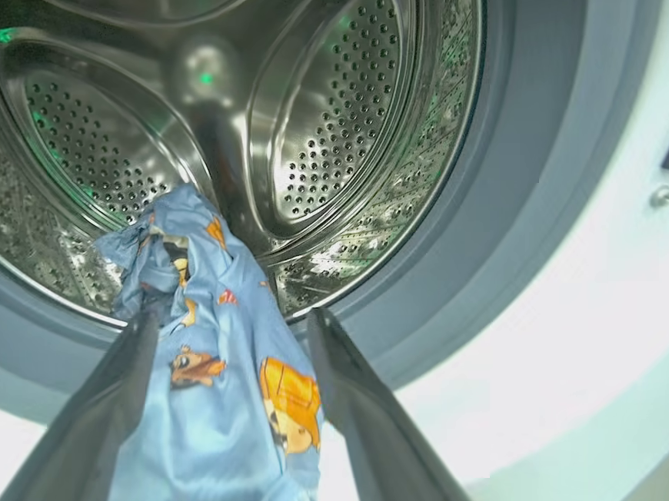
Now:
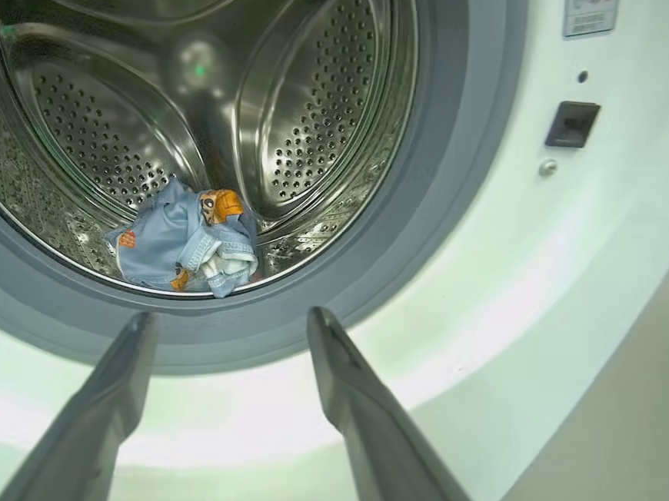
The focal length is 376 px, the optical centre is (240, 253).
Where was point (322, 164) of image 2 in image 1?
[338, 179]
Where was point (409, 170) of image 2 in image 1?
[483, 197]
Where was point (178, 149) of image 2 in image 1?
[182, 163]
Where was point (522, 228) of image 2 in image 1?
[621, 269]
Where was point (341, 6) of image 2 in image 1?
[362, 8]
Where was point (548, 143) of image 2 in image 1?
[666, 165]
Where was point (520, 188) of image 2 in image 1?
[627, 219]
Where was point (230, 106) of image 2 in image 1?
[240, 116]
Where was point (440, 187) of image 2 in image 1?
[529, 220]
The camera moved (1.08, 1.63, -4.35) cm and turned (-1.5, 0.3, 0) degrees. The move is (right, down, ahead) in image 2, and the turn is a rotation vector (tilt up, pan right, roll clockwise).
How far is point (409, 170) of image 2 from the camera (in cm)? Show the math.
Match in image 1: (483, 197)
Lens distortion: small
Corrected for the turn = (483, 197) rotated by (1.5, -0.3, 0) degrees = (481, 187)
Disparity in x = 481 - 409 = 72 px
Pixels from centre = 481 - 240 = 241 px
Depth = (focal length × move right - pixels from centre × move ahead) / disparity = (376 × 1.08 - 241 × (-4.35)) / 72 = (406.08 - (-1048.35)) / 72 = 1454.43 / 72 = 20.2 cm
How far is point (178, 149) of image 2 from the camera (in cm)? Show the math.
Match in image 1: (182, 163)
Lens distortion: small
Corrected for the turn = (182, 163) rotated by (1.5, -0.3, 0) degrees = (180, 152)
Disparity in y = 152 - 149 = 3 px, too small to triangulate
Depth by eye ≈ 48.7 cm
